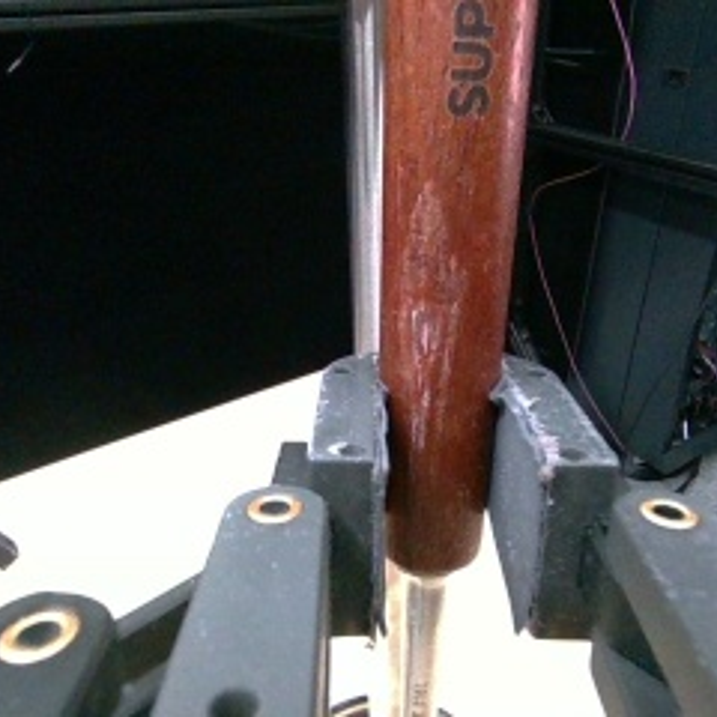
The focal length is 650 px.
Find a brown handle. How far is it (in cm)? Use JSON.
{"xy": [461, 40], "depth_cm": 7.5}
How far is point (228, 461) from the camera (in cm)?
58.2
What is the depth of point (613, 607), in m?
0.071
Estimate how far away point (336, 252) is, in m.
1.337
